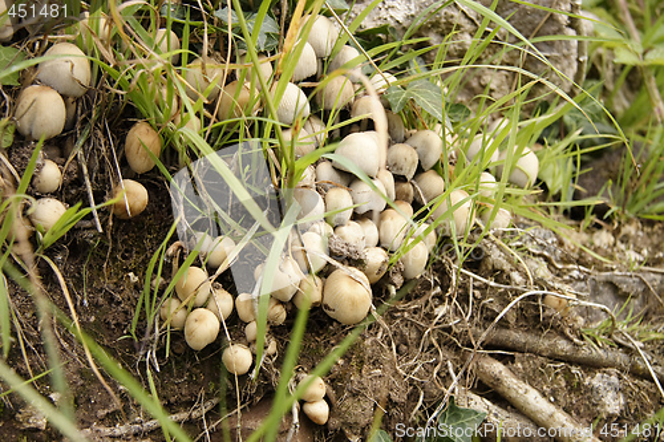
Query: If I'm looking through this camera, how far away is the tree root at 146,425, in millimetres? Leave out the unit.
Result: 381
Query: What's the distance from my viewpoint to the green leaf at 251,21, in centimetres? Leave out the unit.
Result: 43.9
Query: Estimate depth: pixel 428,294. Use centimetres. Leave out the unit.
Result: 45.4
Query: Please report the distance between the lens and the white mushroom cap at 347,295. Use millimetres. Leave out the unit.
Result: 400
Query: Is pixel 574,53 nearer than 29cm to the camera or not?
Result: No.
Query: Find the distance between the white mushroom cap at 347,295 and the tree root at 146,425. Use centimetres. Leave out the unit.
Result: 12.0
